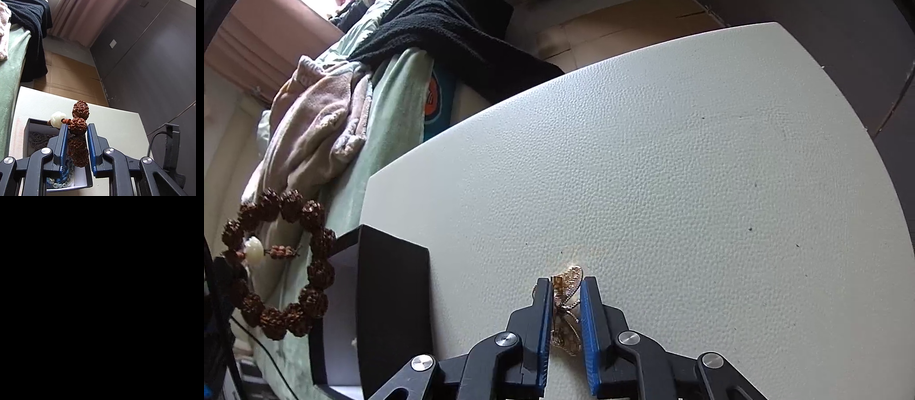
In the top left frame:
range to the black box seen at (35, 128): 0.19 metres
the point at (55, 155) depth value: 0.07 metres
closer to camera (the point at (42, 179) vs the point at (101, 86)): the point at (42, 179)
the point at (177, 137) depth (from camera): 0.18 metres
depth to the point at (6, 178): 0.04 metres
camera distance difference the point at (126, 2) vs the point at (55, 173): 1.10 metres
